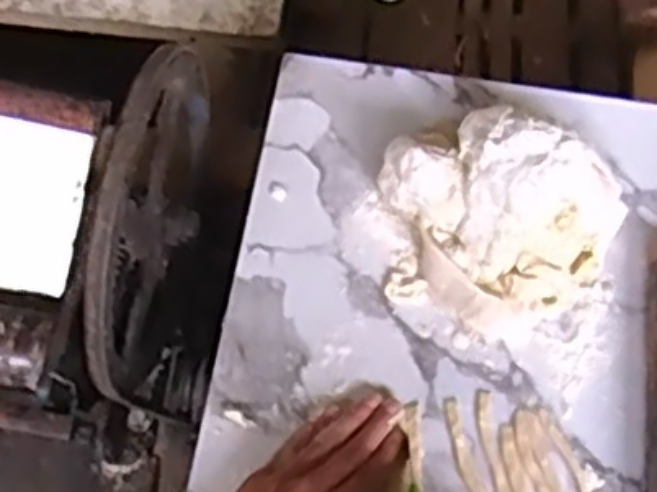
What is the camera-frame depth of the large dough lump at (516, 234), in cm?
69.6
